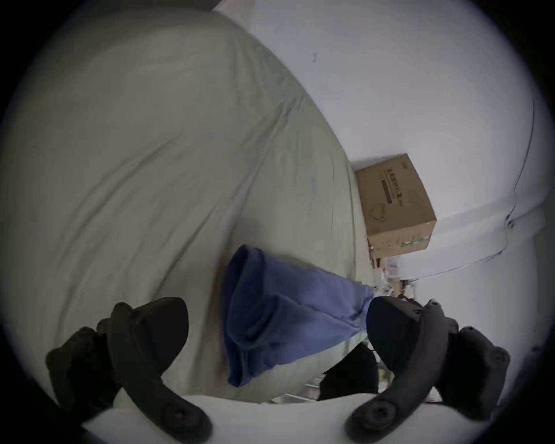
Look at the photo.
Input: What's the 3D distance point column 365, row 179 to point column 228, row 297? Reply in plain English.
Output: roughly 1326 mm
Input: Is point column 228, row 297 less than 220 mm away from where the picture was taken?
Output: Yes.
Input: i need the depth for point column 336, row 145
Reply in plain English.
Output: Estimated at 848 mm.
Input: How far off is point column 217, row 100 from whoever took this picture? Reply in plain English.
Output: 193 mm.
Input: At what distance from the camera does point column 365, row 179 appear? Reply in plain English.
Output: Roughly 1160 mm from the viewpoint.
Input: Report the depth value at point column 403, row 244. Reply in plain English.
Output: It's 989 mm away.
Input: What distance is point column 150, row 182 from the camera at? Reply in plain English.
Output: It's about 111 mm away.
